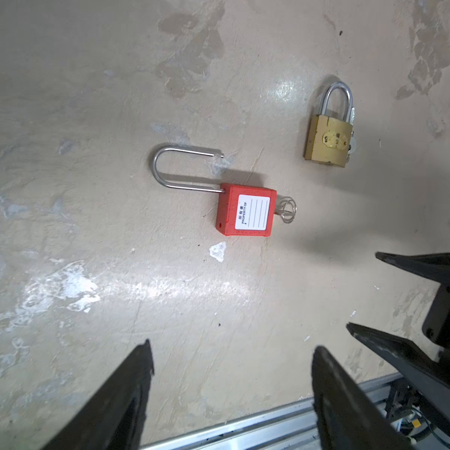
Would choosing the red padlock near 247,203 be an error if the request was for whichever of the red padlock near 247,203 and the shackle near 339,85 is further right in the image? Yes.
To make the shackle bump the red padlock near 247,203 by a sideways shove, should the shove go rightward or leftward, as the camera sees it? Leftward.
Sweeping upward from the bottom border of the picture, would the shackle be reached after the red padlock near 247,203? Yes.
